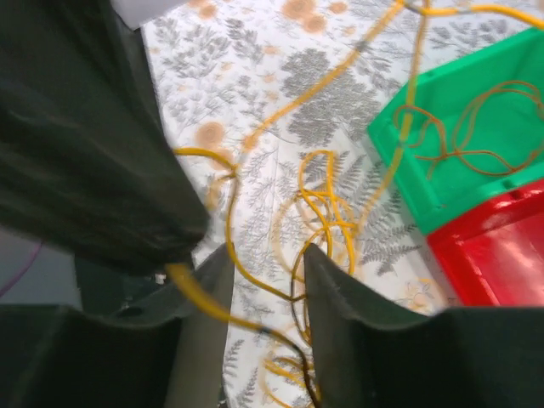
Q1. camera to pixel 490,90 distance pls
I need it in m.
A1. Approx. 0.311 m

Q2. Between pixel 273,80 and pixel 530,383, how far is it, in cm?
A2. Approx. 43.0 cm

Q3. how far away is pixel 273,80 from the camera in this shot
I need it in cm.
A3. Approx. 42.1 cm

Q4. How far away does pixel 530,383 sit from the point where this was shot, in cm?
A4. Approx. 3.0 cm

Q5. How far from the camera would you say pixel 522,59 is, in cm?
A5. Approx. 28.9 cm

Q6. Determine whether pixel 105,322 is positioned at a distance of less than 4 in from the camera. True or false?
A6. True

